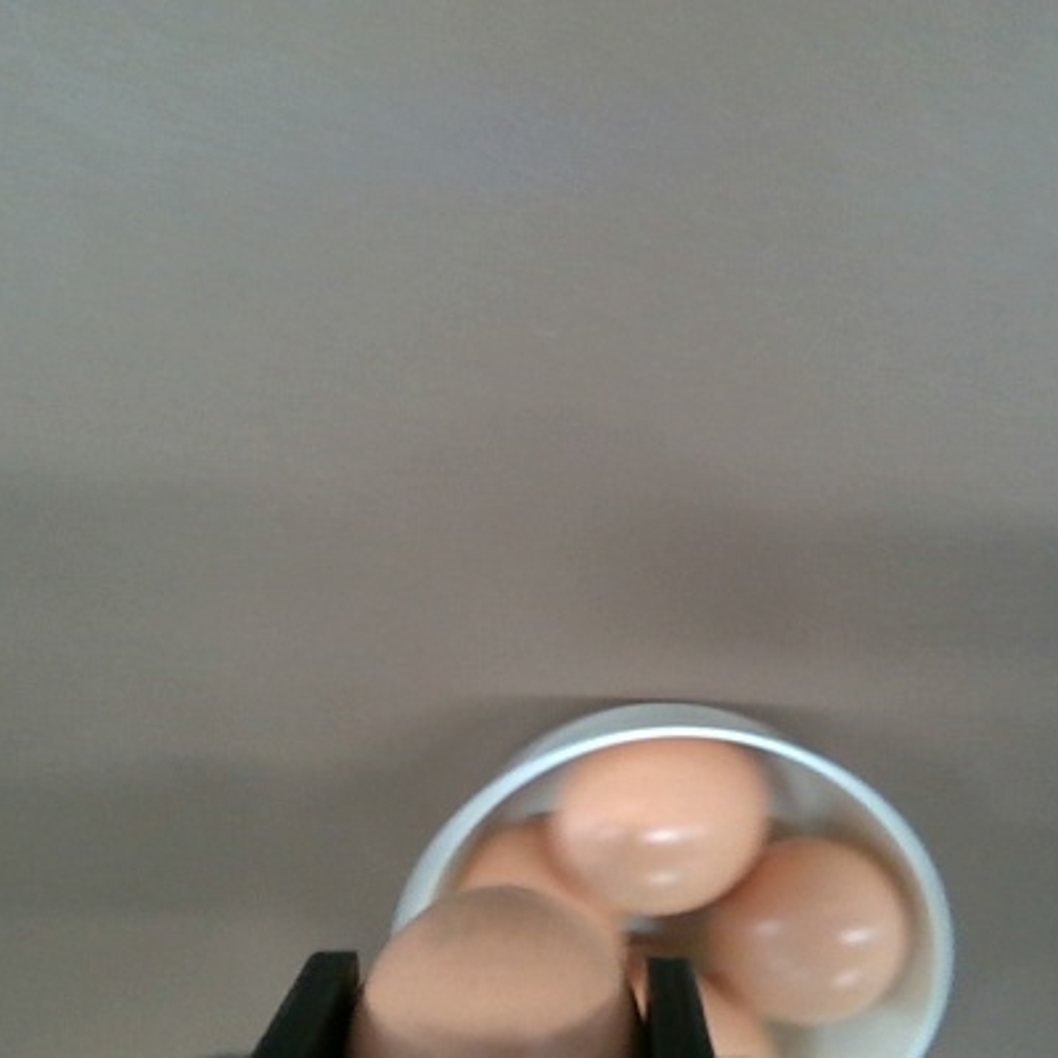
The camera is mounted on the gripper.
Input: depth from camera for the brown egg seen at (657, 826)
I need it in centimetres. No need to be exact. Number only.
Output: 21
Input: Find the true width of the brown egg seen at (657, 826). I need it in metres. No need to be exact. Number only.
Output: 0.05
